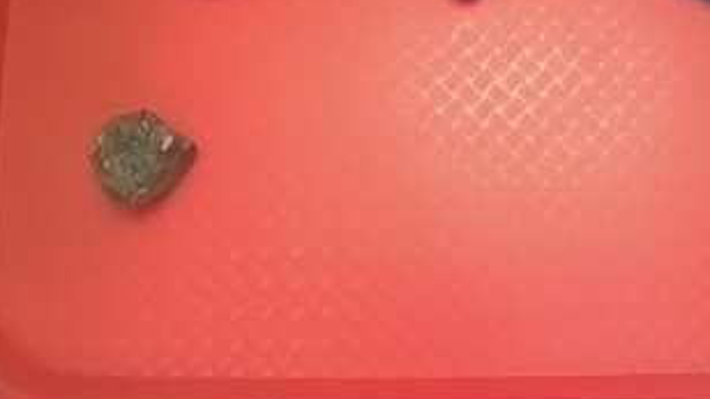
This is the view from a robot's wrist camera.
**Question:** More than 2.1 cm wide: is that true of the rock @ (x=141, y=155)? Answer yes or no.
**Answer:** Yes.

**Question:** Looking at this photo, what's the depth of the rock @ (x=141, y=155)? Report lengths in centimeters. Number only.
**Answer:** 27.1

